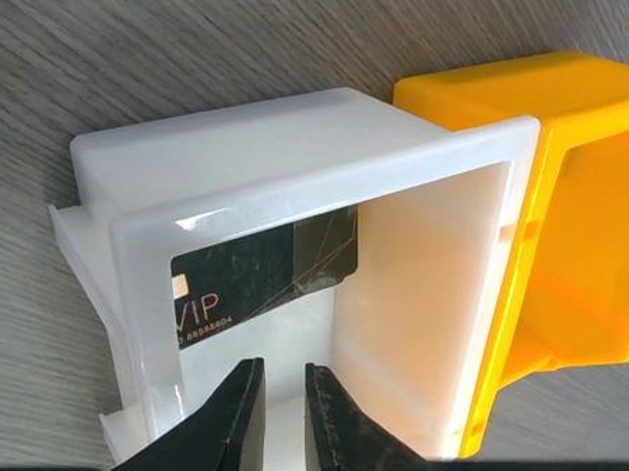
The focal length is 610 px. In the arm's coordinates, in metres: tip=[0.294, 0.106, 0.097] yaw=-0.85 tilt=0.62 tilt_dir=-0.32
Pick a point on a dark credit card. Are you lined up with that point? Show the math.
Dark credit card: at (245, 276)
Where the gripper would land if it went straight down: (181, 264)
Offset right in the image ≈ 0.023 m
Offset up in the image ≈ -0.012 m
Image right, in the arm's axes = (cos(yaw), sin(yaw)) = (cos(-0.85), sin(-0.85)) = (0.660, -0.751)
Image up, in the arm's axes = (-sin(yaw), cos(yaw)) = (0.751, 0.660)
Move = offset right × image right + offset up × image up = 0.023 × (0.660, -0.751) + (-0.012) × (0.751, 0.660) = (0.006, -0.025) m
New position = tip + move = (0.294, 0.106) + (0.006, -0.025) = (0.300, 0.081) m
Length of the move = √(0.006² + (-0.025)²) = 0.026 m
Lined up (within 0.02 m)? 0.026 ≥ 0.02, so no
